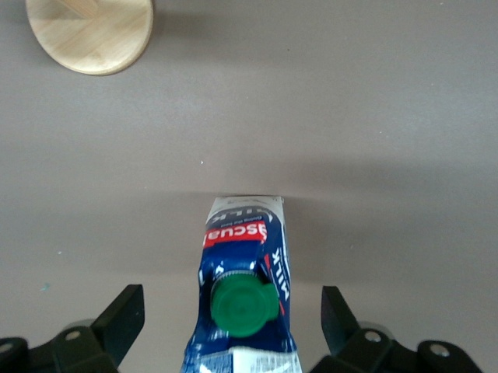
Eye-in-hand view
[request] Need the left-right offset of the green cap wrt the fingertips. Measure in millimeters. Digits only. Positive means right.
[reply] 7
